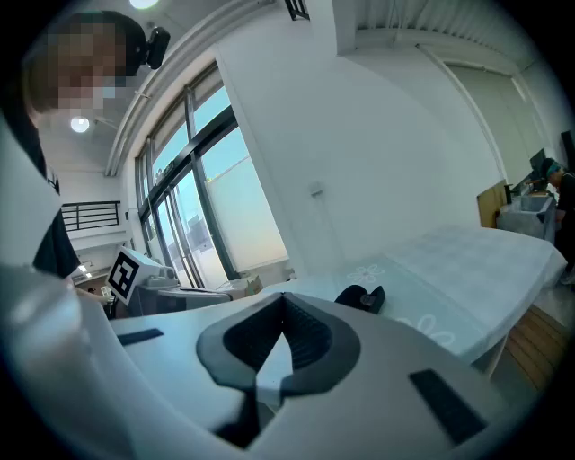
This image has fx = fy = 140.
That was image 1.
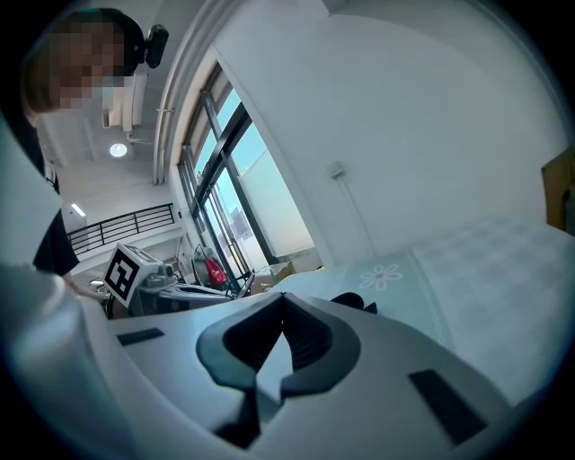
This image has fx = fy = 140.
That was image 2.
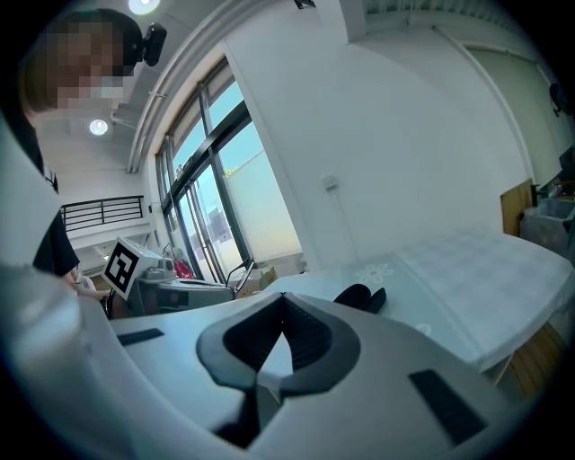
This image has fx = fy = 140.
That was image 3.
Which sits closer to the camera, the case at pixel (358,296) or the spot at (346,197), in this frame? case at pixel (358,296)
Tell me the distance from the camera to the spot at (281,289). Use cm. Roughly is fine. 68
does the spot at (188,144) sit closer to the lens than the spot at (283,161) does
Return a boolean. False
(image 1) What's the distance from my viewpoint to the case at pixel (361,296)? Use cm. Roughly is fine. 36
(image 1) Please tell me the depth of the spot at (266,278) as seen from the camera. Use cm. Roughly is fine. 159
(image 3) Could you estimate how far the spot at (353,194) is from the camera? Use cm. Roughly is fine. 82
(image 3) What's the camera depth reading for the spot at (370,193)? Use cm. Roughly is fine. 78
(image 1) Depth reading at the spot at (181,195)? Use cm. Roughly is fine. 176
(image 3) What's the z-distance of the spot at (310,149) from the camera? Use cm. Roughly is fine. 89
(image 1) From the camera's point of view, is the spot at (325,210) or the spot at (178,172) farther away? spot at (178,172)
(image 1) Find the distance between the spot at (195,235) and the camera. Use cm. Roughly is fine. 172
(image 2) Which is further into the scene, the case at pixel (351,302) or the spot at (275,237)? spot at (275,237)
